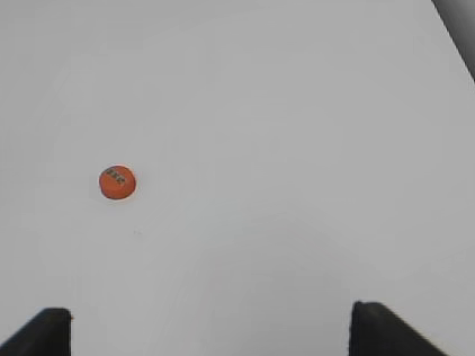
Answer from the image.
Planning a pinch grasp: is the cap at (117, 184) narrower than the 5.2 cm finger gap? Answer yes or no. Yes
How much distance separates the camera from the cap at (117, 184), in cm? 46.2
